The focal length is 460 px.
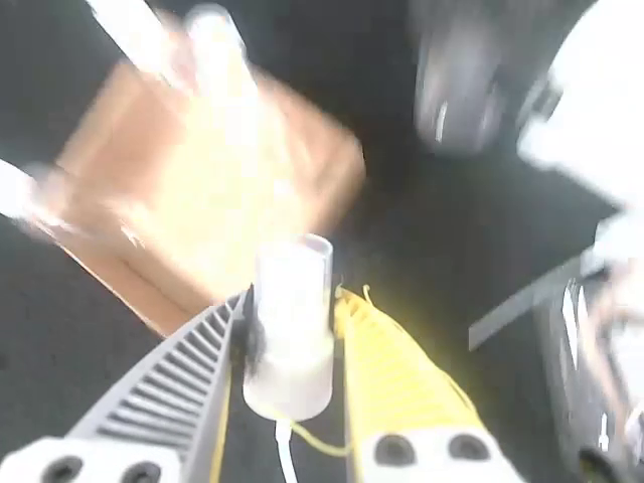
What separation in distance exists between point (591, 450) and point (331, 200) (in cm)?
21.9

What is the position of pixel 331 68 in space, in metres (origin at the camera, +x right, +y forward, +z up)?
(0.015, 0.334, 0.120)

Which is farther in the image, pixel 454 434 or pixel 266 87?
pixel 266 87

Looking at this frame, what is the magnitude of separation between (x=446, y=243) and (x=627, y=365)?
12.5 cm

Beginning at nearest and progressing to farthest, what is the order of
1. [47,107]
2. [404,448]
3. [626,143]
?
1. [404,448]
2. [626,143]
3. [47,107]

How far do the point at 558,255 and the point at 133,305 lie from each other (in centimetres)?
28.7

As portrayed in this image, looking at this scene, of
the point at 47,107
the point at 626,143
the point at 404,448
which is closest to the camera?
the point at 404,448

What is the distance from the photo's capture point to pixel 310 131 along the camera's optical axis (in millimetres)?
325

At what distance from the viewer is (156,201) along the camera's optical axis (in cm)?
34.0

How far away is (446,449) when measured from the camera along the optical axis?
76mm

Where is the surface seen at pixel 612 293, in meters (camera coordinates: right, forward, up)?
(0.183, 0.279, -0.036)

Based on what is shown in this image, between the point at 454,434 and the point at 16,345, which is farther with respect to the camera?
the point at 16,345

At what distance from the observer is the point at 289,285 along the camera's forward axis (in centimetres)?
11.2

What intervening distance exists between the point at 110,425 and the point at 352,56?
1.001 feet

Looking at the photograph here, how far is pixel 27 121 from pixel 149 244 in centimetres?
16.7

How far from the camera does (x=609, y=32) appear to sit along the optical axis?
0.30 m

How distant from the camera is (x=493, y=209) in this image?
0.30m

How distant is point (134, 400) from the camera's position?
0.285 feet

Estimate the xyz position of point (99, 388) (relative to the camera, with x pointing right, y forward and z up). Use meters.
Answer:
(-0.153, 0.332, -0.112)

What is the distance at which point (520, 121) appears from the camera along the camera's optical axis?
30.4cm

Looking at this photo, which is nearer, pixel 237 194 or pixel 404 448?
pixel 404 448

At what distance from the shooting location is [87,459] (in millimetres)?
69

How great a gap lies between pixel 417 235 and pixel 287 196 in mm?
94
